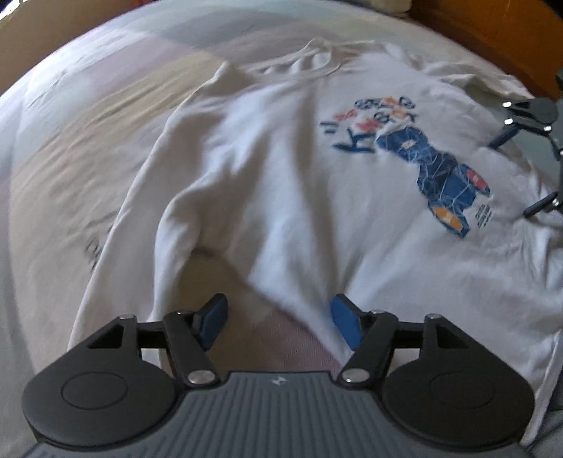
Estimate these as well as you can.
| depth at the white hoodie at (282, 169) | 197 mm |
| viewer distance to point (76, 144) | 225 mm |
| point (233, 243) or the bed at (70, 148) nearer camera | point (233, 243) |
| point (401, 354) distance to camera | 136 mm |
